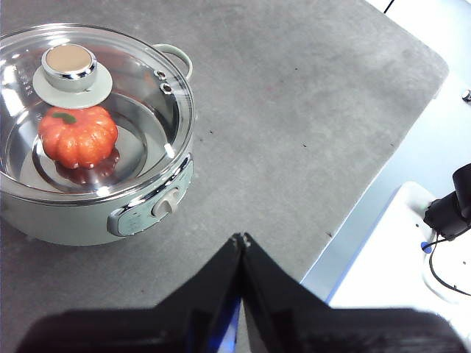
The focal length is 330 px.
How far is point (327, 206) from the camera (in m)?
0.53
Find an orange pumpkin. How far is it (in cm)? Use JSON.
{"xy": [78, 135], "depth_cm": 36.2}
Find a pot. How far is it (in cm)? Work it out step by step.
Pixel: (147, 214)
Opposite edges: (97, 27), (97, 243)
Apparent size = 243 - 27 = 216 px
True size ≈ 25.7 cm
Depth = focal length · true size / apparent size = 330 · 25.7 / 216 = 39.3 cm
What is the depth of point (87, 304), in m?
0.40
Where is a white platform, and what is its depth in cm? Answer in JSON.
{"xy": [391, 272], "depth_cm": 49.2}
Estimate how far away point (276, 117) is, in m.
0.60
